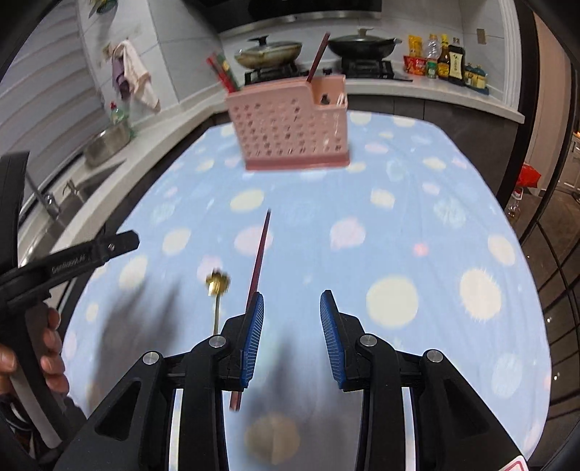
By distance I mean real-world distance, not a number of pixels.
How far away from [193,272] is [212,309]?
0.06m

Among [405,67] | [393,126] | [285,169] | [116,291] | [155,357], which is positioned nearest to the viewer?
[155,357]

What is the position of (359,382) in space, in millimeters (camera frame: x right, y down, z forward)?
(23, 47, 63)

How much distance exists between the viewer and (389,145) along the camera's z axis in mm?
380

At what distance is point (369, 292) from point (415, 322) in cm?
5.5

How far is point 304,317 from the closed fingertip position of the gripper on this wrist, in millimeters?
76

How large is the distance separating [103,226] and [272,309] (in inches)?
16.56

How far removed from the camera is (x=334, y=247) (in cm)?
24.4

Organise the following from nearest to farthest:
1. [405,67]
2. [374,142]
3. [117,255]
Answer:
[117,255] < [374,142] < [405,67]

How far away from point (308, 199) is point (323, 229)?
0.202 feet

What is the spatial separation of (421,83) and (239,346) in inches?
39.41

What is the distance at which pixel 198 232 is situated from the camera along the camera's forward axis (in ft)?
0.98

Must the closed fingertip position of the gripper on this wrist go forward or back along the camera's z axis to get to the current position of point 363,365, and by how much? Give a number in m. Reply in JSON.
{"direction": "back", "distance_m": 0.062}

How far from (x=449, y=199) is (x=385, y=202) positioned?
0.11 m

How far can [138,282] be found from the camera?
0.843 feet

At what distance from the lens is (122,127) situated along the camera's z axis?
616mm

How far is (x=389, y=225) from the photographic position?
0.821 feet

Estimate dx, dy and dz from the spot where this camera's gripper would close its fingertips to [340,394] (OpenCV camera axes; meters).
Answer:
(0.038, 0.084, 0.017)

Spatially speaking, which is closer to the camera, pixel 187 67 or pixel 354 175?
pixel 354 175

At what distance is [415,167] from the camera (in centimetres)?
32.1

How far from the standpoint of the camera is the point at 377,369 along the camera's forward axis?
2.42 inches

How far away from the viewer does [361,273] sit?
0.22 m

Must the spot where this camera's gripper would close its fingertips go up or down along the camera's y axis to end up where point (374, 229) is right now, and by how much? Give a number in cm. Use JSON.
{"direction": "up", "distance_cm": 5.3}

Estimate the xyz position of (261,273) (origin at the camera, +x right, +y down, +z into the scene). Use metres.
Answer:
(-0.032, 0.032, 0.237)

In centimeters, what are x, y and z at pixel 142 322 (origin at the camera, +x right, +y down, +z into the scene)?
(-17.9, 9.5, 21.5)

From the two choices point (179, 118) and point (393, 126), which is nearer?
point (393, 126)
